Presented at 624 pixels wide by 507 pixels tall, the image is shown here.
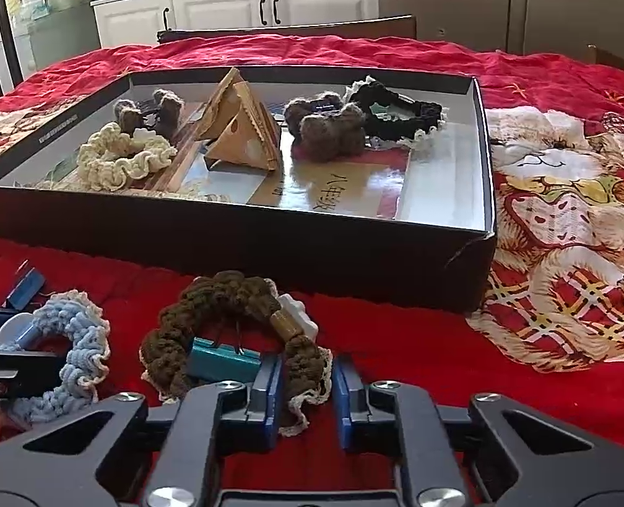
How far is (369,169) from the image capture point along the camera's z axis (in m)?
0.280

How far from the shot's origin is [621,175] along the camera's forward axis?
275mm

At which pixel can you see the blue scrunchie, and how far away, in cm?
[77,347], 16.1 cm

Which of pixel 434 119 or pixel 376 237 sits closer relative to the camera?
pixel 376 237

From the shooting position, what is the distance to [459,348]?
0.175m

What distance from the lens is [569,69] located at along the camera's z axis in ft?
1.540

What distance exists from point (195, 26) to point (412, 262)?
75.75 inches

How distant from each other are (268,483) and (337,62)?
45.2cm

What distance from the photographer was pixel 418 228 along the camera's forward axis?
0.169 m

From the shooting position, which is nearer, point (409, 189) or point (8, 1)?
point (409, 189)

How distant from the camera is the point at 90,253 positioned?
0.774 ft

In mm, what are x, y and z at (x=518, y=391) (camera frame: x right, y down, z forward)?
(77, 51, 154)

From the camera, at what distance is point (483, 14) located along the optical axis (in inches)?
45.55

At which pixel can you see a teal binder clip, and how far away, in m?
(222,359), 0.152 m

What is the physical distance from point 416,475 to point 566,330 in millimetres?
144

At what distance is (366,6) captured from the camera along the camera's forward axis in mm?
1550

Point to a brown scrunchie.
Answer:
[225,304]

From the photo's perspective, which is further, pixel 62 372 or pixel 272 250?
pixel 272 250

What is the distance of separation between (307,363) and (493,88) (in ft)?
1.196

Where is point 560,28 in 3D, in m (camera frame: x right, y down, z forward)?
(0.736, -0.665, 1.102)
